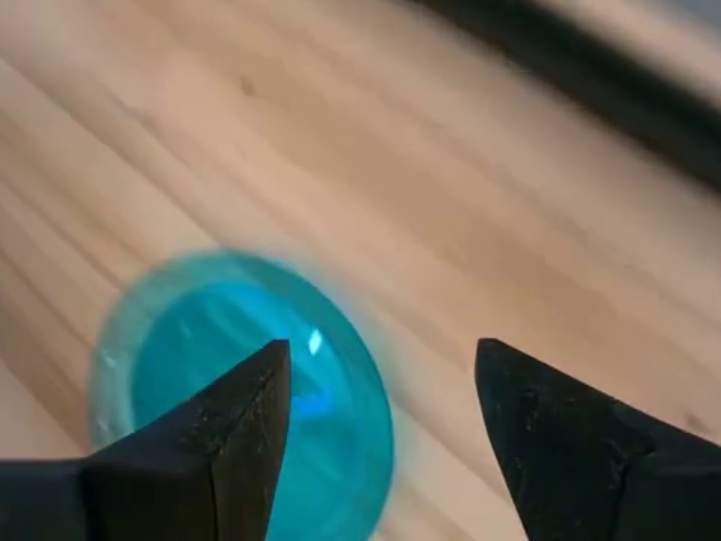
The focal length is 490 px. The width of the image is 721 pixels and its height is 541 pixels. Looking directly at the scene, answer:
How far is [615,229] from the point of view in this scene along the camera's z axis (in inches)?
7.28

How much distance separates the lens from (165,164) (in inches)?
9.30

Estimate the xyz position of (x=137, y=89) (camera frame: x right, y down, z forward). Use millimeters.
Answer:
(-111, -90, 239)

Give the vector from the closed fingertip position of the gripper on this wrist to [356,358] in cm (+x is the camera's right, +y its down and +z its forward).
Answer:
(-0.8, 1.9, 10.4)

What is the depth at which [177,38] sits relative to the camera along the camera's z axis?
0.759 feet

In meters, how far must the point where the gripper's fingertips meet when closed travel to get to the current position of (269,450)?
0.04

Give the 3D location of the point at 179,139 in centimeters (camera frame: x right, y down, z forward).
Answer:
(-8.8, -6.4, 23.3)

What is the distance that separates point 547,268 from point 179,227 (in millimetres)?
168

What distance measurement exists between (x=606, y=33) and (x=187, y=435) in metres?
0.20

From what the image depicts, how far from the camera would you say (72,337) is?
258 mm

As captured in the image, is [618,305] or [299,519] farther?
[299,519]

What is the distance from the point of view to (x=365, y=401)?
8.36 inches

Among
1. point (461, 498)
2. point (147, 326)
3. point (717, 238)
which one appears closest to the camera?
point (717, 238)

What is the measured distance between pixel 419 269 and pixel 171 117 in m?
0.14

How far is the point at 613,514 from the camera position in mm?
63

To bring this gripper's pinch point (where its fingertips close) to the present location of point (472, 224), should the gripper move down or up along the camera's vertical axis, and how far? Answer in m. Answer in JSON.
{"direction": "up", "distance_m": 0.038}

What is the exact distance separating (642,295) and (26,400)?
1.034 ft

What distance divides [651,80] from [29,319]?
0.32m

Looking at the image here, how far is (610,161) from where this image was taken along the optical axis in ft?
0.60

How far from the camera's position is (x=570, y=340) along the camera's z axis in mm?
190

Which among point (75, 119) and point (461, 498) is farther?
point (75, 119)

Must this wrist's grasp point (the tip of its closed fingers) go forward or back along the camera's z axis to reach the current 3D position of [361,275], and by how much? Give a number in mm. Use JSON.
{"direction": "forward", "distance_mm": 102}

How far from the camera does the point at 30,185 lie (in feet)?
0.86

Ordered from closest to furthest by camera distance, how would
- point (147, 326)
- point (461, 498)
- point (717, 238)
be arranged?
point (717, 238) < point (461, 498) < point (147, 326)

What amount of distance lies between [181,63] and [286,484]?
206 mm

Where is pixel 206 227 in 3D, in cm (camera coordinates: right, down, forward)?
(-7.4, -2.0, 23.1)
